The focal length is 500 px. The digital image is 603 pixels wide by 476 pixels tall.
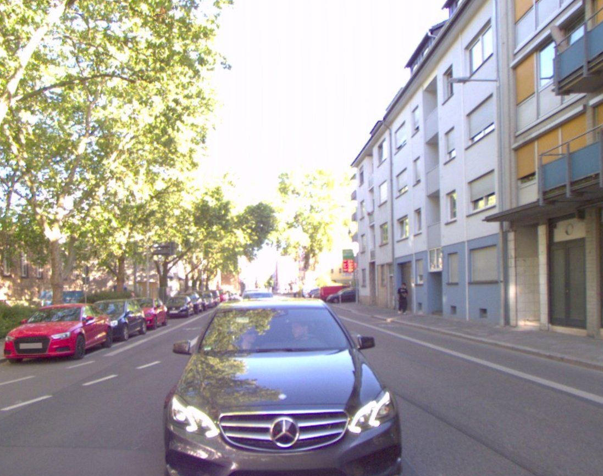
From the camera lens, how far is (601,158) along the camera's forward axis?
1143cm

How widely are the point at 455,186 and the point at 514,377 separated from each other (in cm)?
1472

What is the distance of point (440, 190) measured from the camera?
2538cm

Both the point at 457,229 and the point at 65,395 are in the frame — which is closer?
the point at 65,395

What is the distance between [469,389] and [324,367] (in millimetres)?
4692

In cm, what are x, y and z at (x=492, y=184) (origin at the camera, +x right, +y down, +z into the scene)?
(699, -185, 1981)

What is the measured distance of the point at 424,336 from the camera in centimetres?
1761

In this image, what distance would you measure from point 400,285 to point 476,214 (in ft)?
40.0

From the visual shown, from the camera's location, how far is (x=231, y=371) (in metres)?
4.43

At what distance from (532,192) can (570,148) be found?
4.75 m

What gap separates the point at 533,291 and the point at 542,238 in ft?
7.82

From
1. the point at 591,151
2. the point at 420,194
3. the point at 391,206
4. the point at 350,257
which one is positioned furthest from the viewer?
the point at 350,257

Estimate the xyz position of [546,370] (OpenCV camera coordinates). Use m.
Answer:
(4.87, 2.72, 10.37)

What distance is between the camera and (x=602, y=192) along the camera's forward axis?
11.4 m

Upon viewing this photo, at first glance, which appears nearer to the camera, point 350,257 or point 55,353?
point 55,353

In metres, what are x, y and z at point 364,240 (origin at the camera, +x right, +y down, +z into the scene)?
(5.17, 0.47, 43.99)

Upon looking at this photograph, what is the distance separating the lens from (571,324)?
14861 mm

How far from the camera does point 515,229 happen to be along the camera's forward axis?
17912mm

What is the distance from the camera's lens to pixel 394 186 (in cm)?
3352

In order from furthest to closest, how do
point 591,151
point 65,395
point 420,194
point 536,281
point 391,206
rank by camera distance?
point 391,206, point 420,194, point 536,281, point 591,151, point 65,395

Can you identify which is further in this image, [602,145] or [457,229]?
[457,229]

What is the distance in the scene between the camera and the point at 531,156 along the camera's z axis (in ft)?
56.5

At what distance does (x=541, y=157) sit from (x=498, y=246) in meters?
3.71
